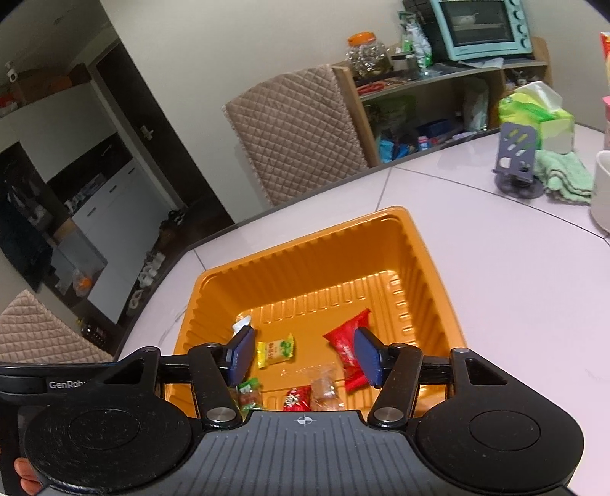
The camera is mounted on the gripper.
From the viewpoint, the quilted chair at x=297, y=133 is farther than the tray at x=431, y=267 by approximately 77 cm.
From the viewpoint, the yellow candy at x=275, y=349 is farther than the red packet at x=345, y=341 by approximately 5 cm.
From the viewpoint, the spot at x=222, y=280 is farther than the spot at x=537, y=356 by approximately 18 cm.
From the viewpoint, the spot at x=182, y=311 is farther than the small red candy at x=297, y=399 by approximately 21 cm.
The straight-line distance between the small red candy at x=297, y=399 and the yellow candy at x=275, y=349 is 7 cm.
